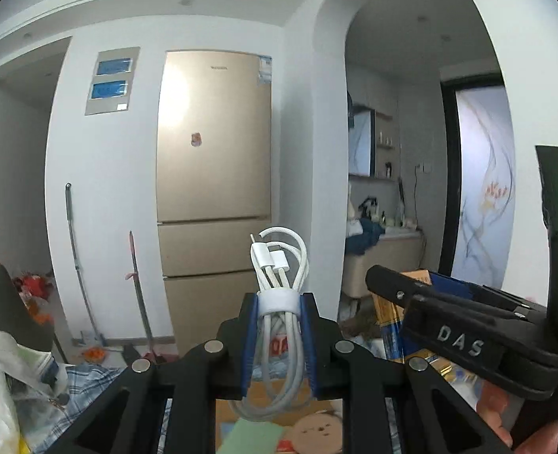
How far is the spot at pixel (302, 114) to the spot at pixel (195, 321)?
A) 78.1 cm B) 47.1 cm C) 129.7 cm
C
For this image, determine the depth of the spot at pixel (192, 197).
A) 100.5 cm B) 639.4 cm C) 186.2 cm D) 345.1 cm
A
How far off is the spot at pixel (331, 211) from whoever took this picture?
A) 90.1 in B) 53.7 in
B
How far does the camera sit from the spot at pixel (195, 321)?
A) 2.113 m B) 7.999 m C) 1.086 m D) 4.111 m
C
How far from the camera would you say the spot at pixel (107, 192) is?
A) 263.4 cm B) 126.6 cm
B
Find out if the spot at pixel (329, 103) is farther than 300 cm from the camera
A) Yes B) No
B
